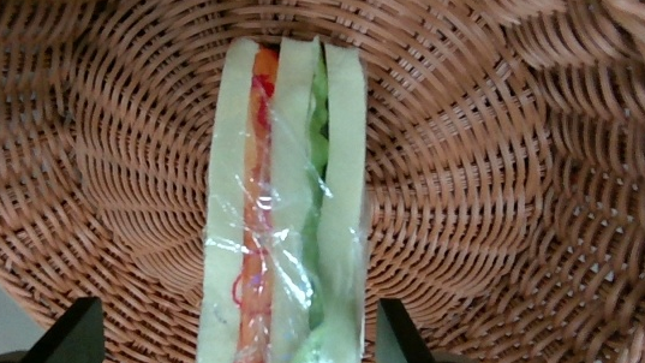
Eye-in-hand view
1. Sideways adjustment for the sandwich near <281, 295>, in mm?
13 millimetres to the right.
